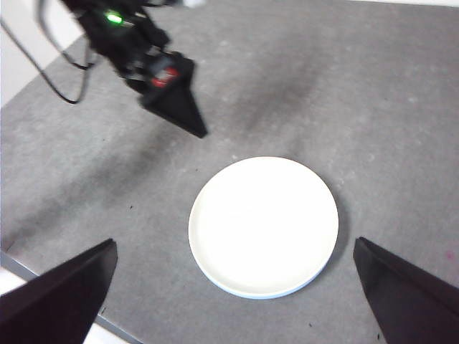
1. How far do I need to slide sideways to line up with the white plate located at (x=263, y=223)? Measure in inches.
right 1.6 inches
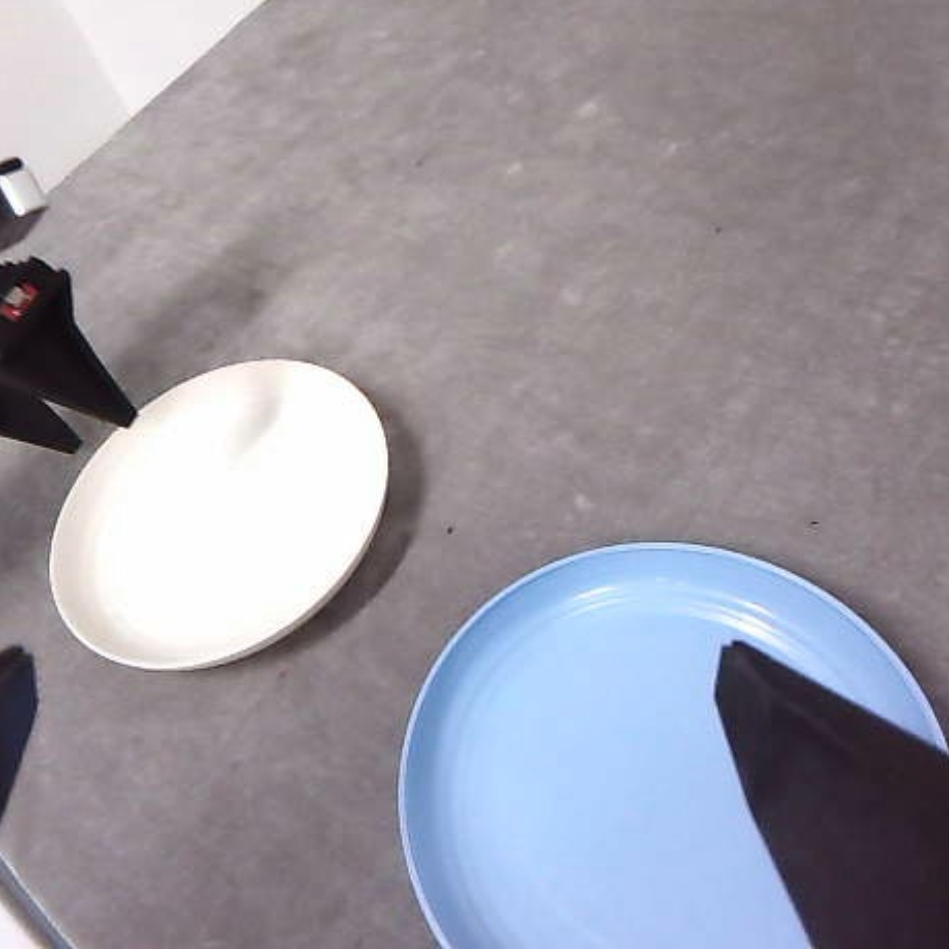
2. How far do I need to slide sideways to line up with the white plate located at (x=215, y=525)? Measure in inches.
left 3.5 inches
